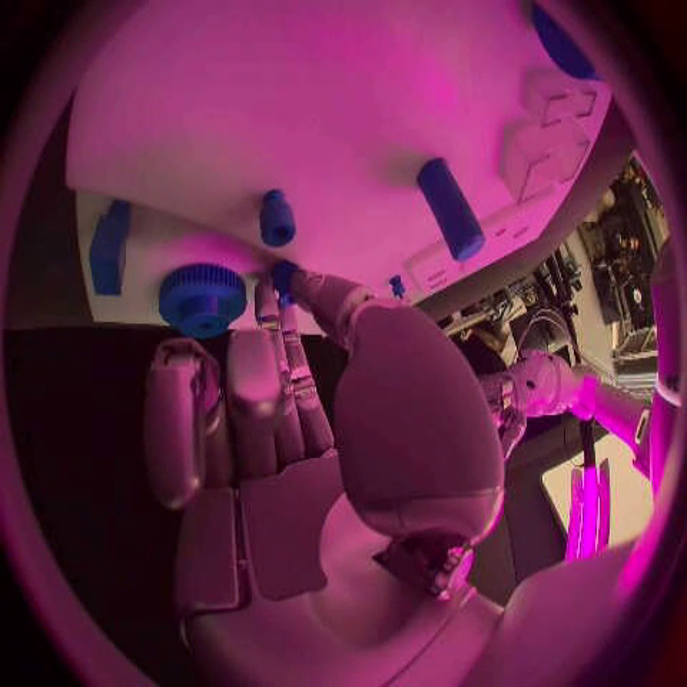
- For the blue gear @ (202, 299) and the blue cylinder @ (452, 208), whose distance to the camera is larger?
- the blue gear
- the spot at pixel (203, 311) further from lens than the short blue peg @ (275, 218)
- yes
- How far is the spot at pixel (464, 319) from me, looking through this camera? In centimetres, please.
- around 140.6 cm
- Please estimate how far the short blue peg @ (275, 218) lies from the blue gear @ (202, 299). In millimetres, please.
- around 74 mm
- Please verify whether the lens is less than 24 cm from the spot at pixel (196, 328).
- yes
